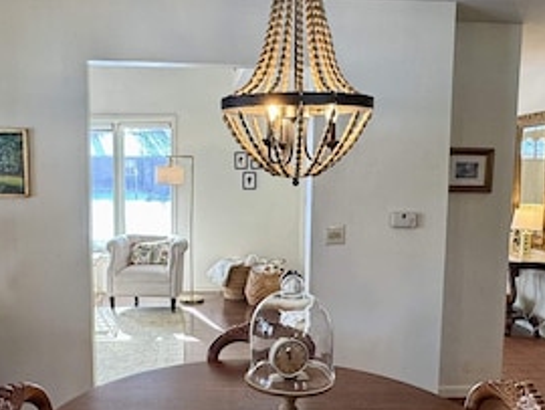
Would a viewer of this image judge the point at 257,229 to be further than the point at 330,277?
Yes

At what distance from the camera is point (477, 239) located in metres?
4.01

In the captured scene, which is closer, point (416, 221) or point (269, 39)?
point (269, 39)

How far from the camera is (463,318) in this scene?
13.1 ft

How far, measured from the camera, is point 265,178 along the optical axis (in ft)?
25.4

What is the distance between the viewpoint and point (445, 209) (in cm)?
359

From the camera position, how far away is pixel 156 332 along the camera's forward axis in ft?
18.0

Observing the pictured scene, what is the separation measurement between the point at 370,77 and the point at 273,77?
1.77 m

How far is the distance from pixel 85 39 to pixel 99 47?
0.08 metres

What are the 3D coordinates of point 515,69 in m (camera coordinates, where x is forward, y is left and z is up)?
(3.98, -1.53, 0.84)

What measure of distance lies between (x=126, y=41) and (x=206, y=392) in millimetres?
2054

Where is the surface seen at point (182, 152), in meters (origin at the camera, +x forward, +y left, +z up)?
(7.53, 1.14, 0.64)

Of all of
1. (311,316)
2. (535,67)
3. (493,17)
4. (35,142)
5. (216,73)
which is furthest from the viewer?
(216,73)

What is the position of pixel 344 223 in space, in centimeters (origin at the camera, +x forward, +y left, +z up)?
(351, -40, -11)

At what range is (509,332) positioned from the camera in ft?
18.5

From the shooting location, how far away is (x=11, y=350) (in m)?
3.24

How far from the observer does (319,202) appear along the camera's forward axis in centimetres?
346

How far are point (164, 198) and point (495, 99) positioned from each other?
15.1 ft

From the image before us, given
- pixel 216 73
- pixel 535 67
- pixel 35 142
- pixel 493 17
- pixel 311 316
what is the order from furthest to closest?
pixel 216 73 > pixel 535 67 > pixel 493 17 > pixel 35 142 > pixel 311 316

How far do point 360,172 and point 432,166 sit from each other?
1.42 feet

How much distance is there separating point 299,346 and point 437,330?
7.30 feet

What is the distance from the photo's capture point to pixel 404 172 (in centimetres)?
355

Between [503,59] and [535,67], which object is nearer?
[503,59]
